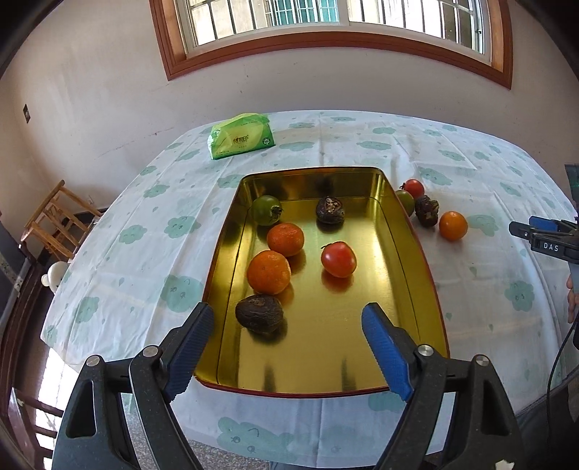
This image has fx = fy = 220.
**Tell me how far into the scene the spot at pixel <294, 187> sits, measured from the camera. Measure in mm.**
276 millimeters

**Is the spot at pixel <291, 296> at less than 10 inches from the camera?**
yes

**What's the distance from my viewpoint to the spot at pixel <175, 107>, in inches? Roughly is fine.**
31 inches

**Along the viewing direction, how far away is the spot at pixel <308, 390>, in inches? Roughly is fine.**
6 inches

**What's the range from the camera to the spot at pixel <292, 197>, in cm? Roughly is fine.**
29 centimeters

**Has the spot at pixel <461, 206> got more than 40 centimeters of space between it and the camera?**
no

